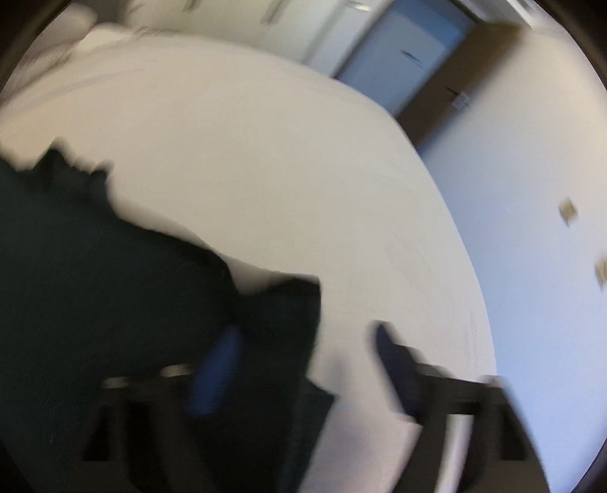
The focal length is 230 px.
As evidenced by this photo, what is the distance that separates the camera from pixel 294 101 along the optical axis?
1.301ft

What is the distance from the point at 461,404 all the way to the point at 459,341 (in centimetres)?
19.2

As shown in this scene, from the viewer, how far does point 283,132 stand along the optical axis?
282 mm

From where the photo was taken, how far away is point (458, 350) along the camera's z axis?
19.4cm

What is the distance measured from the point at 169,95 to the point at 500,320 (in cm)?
127.3

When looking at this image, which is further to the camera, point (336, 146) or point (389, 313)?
point (336, 146)

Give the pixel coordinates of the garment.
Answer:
(95, 284)

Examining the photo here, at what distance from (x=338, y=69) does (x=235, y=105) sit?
240.3cm

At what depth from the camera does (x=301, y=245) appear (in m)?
0.180

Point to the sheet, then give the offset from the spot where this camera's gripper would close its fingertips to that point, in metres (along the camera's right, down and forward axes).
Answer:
(266, 152), offset (-0.043, -0.159, 0.106)

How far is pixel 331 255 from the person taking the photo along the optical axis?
18.8 cm

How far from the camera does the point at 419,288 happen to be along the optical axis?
8.56 inches

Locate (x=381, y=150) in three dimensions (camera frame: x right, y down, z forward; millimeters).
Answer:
(158, -232, 421)

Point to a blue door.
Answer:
(402, 57)

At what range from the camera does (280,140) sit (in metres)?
0.264

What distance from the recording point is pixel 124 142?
15.8 centimetres

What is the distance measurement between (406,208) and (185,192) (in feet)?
0.922

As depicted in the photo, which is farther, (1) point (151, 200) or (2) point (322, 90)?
(2) point (322, 90)

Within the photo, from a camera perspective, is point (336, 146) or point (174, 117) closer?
point (174, 117)

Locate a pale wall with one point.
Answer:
(531, 190)

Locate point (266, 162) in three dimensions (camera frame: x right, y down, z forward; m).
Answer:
(-0.039, -0.105, 0.225)
